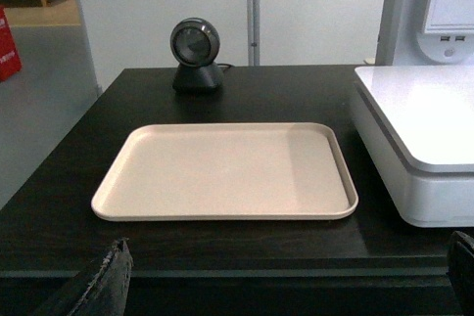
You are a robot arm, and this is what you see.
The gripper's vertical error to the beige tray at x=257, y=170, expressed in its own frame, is 20.5 centimeters down.
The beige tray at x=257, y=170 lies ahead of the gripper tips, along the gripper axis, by 35.4 centimeters.
